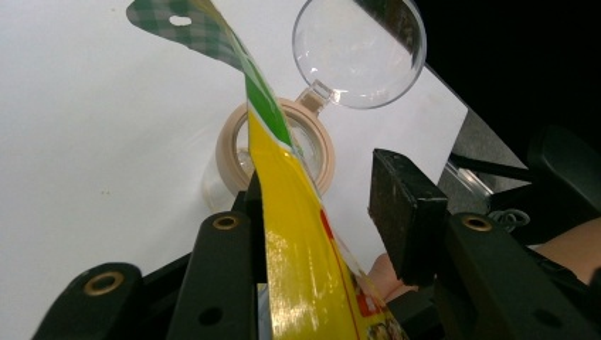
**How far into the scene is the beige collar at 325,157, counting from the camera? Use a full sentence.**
The distance between the lens and the beige collar at 325,157 is 8.5 in.

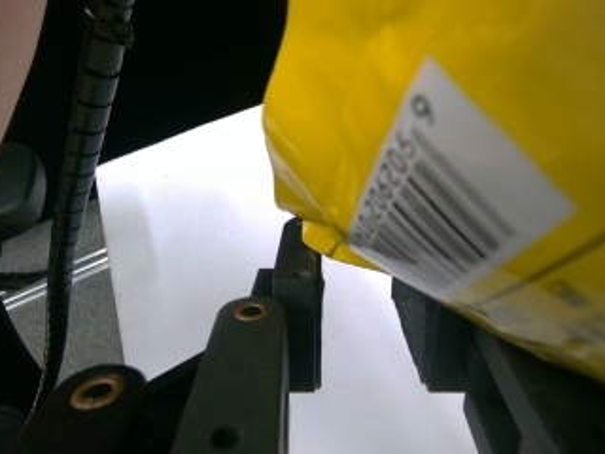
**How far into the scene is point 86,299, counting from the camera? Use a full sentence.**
The distance between the lens and point 86,299 is 44.0 in.

